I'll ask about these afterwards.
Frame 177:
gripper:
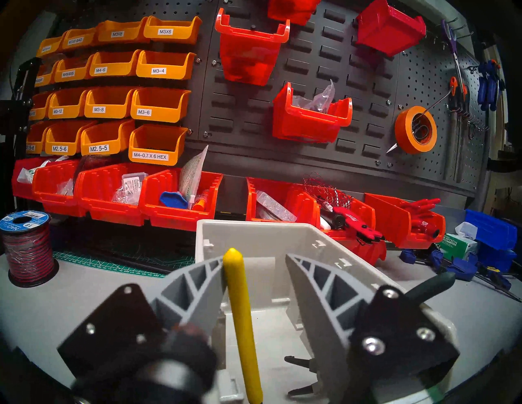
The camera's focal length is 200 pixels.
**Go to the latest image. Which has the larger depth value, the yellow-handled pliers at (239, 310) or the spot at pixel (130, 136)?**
spot at pixel (130, 136)

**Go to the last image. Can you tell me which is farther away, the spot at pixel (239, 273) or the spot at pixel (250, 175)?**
spot at pixel (250, 175)

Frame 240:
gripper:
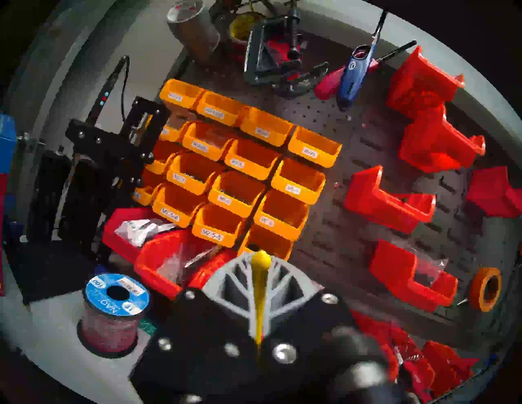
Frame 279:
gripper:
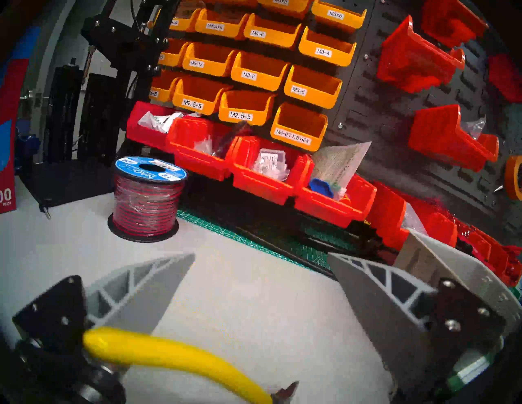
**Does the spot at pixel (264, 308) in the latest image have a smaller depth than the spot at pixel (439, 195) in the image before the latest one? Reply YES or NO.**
YES.

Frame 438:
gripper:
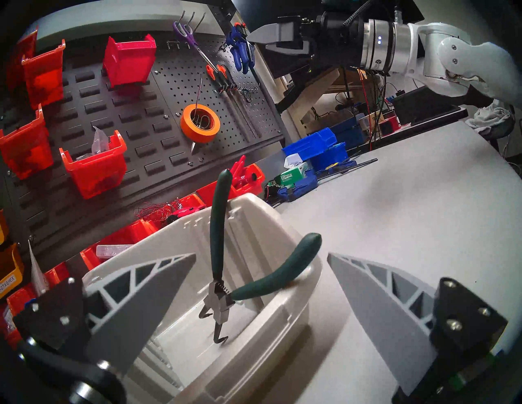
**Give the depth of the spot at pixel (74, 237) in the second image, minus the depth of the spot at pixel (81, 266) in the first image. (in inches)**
4.3

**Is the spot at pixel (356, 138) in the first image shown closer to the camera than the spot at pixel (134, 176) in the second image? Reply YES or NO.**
NO.

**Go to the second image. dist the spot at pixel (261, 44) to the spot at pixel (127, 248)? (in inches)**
16.8

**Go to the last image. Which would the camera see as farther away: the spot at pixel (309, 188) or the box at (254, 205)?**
spot at pixel (309, 188)

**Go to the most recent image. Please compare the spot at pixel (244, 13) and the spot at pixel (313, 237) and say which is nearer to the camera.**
spot at pixel (313, 237)

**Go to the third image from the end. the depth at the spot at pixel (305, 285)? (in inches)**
3.4

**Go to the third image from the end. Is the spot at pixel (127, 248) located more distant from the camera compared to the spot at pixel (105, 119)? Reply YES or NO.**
NO.

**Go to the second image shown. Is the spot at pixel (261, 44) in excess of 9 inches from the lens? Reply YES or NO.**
YES.

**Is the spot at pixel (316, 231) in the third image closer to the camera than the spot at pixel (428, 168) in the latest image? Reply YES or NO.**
NO.

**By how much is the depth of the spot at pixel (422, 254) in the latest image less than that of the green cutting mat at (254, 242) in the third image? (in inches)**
6.1

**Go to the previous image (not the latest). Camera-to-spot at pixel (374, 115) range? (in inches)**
14.9

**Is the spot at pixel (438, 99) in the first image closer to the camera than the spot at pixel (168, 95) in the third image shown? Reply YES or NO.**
NO.

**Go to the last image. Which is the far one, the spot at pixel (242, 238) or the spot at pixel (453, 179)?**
spot at pixel (453, 179)

